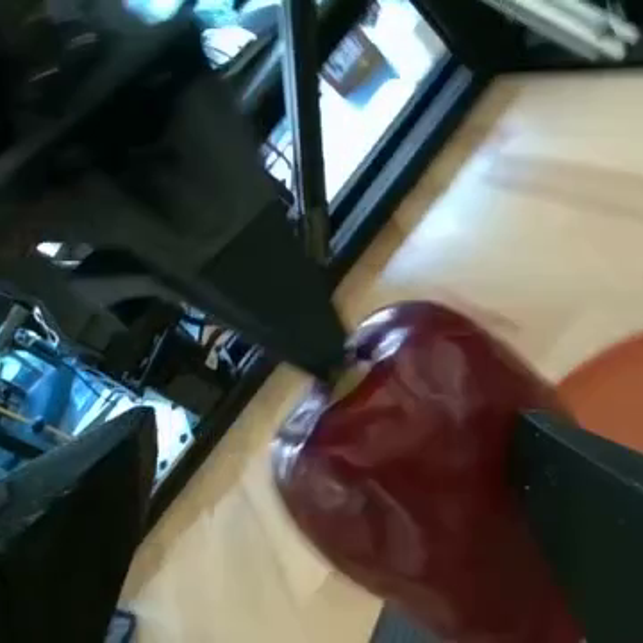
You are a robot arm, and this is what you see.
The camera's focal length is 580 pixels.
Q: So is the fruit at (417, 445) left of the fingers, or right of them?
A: right
